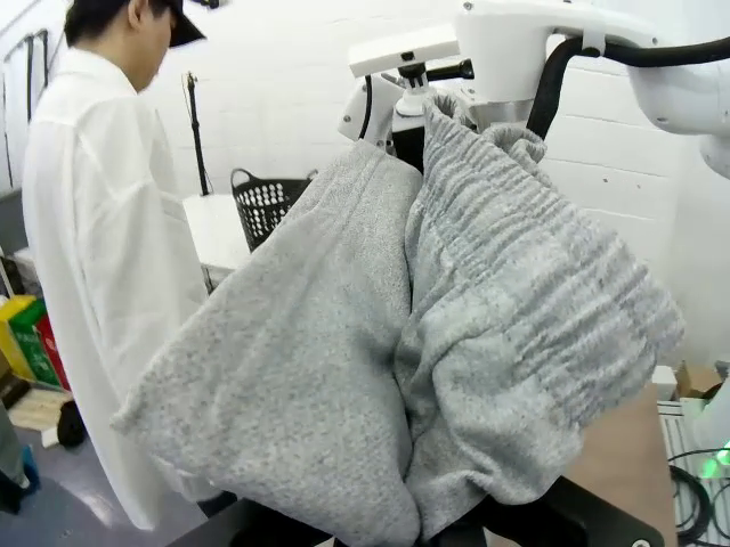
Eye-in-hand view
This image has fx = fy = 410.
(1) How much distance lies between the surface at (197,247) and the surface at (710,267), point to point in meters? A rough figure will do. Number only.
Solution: 2.1
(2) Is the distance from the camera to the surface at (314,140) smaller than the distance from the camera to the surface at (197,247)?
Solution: Nope.
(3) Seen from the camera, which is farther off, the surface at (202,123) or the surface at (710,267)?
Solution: surface at (202,123)
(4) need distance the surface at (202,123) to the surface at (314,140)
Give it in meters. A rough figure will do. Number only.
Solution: 0.7
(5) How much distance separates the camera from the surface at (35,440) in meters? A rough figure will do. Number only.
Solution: 1.5
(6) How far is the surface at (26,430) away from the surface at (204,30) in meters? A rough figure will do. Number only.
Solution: 2.3
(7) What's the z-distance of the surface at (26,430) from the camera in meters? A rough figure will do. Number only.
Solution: 1.5
